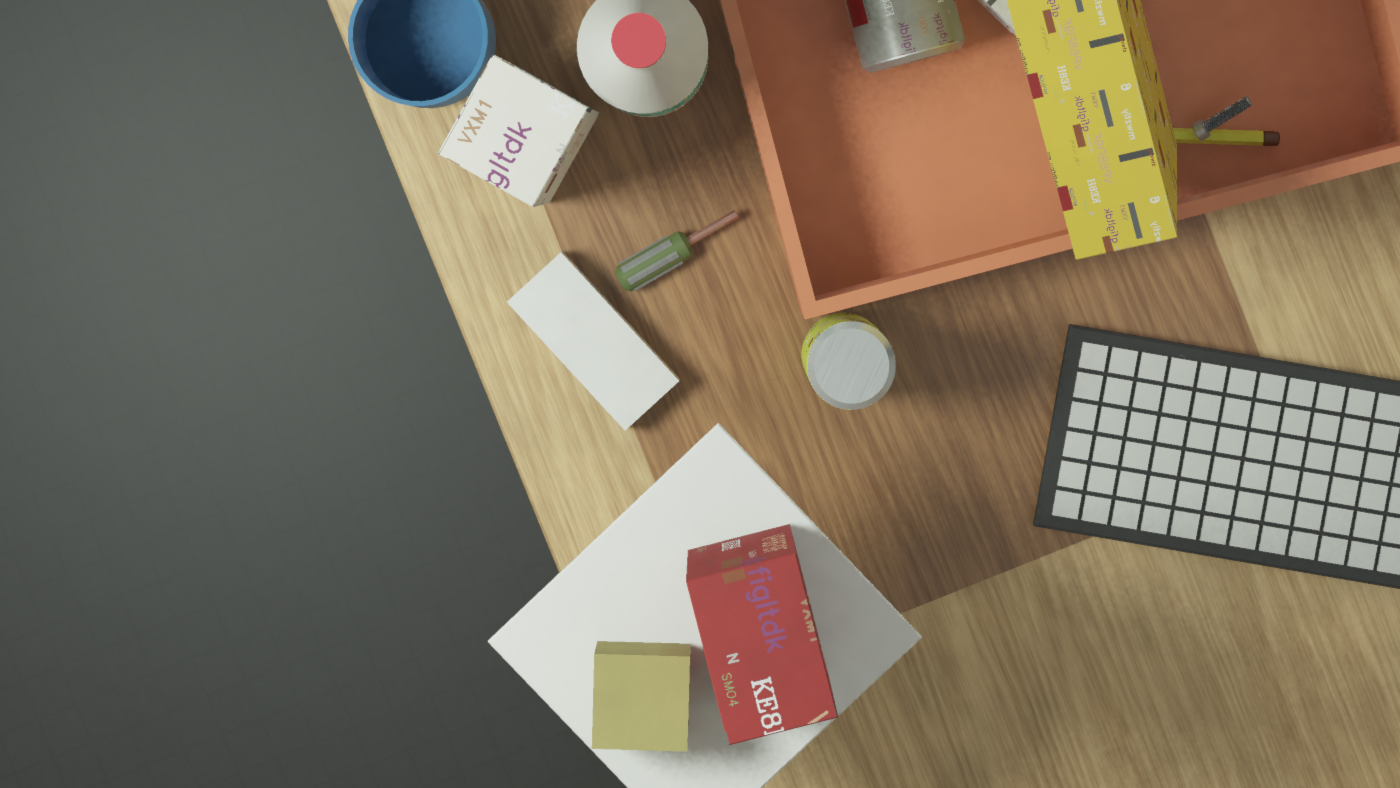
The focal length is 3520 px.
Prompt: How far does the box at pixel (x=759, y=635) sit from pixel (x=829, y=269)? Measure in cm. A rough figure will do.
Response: 39 centimetres

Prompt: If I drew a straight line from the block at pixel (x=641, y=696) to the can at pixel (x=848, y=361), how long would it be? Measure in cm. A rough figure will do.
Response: 24 centimetres

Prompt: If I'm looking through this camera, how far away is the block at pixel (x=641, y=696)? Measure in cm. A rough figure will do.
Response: 202 centimetres

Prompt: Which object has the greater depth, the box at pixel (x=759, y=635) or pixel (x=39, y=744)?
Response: pixel (x=39, y=744)

